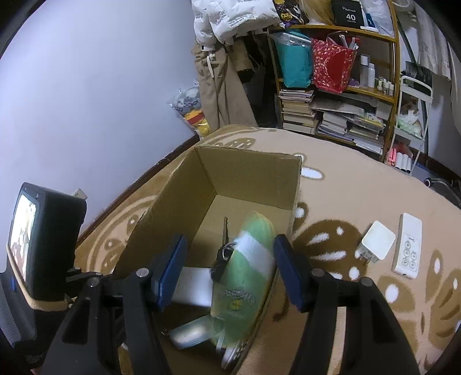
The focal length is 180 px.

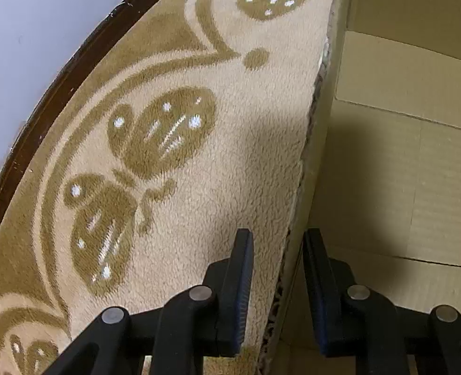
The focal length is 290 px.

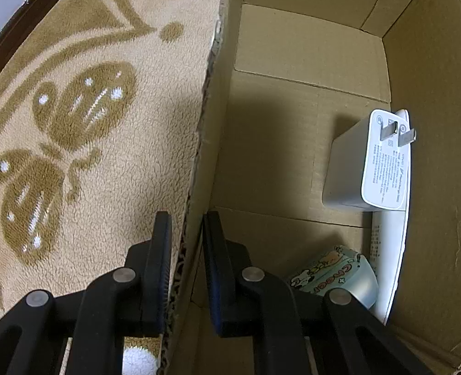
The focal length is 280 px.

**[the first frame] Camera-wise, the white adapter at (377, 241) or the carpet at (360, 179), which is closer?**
The white adapter is in front.

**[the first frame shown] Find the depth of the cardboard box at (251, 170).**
It's 23.0 centimeters away.

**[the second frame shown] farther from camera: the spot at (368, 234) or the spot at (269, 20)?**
The more distant is the spot at (269, 20).

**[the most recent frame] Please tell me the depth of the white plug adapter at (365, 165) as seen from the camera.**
About 13.3 centimeters.

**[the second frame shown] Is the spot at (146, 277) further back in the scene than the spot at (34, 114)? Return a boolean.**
False

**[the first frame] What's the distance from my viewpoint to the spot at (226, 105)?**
Maybe 100.2 centimeters.

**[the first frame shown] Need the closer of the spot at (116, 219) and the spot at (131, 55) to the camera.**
The spot at (116, 219) is the nearer one.

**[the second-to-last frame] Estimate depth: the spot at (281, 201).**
19.1 centimeters.

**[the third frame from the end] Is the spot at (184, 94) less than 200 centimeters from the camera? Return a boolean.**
True

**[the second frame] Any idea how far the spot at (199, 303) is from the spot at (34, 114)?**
~109.3 centimeters

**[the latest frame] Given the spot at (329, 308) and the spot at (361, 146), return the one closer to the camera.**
It's the spot at (329, 308).

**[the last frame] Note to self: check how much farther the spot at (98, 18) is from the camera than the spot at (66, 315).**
16.7 centimeters, approximately.

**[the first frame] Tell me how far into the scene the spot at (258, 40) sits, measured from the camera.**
I'd say 77.0 centimeters.

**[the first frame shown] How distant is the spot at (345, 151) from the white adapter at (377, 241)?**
Looks like 23.2 centimeters.

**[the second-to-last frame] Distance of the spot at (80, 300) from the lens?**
21.9 centimeters, roughly.

